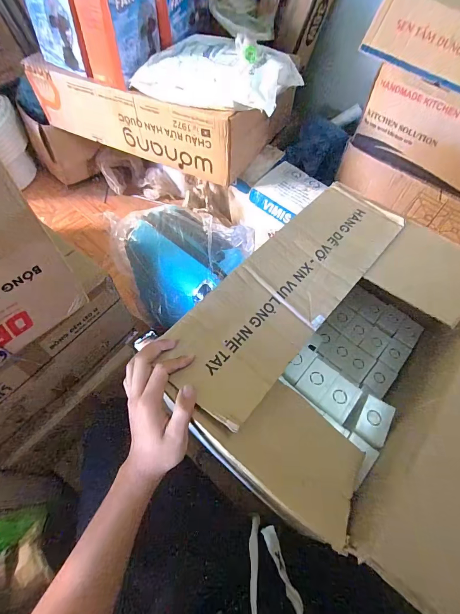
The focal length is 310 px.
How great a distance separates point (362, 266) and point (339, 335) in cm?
18.6

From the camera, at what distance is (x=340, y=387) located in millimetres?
456

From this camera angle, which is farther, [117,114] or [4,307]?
[117,114]

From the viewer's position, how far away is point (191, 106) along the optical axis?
0.976 metres

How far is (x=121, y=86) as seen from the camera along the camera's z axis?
1.059 metres

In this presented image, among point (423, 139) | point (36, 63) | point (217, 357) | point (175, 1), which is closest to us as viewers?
point (217, 357)

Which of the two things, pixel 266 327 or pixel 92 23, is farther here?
pixel 92 23

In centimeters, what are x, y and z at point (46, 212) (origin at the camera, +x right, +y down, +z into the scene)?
(-92.8, -47.6, 156.7)

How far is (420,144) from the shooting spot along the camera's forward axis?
948mm

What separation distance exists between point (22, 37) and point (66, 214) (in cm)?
119.0

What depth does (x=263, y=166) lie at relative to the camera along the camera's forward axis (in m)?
1.233

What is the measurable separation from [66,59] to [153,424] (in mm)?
1385

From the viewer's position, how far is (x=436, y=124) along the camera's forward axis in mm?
890

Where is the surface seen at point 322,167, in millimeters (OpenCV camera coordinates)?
(438, -661, 1472)

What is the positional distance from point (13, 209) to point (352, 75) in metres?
1.557

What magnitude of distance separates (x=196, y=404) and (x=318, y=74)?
163.9cm

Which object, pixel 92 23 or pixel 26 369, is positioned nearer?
pixel 26 369

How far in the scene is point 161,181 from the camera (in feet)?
5.243

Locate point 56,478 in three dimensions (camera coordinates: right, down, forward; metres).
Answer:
(-0.407, 0.404, 0.729)

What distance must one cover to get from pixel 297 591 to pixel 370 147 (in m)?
1.186

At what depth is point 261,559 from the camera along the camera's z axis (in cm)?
40.6

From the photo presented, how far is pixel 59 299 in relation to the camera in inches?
19.98

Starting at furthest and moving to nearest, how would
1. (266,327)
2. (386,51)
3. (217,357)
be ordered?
(386,51) > (266,327) > (217,357)
